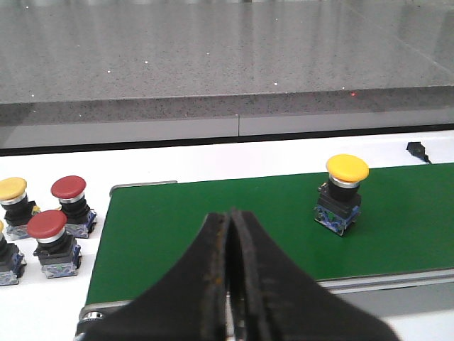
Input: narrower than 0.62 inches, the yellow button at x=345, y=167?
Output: Nope.
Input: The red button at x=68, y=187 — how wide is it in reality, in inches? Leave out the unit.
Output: 1.5
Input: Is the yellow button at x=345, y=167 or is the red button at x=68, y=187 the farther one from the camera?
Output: red button
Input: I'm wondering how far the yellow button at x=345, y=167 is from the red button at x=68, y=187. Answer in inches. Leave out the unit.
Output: 12.1
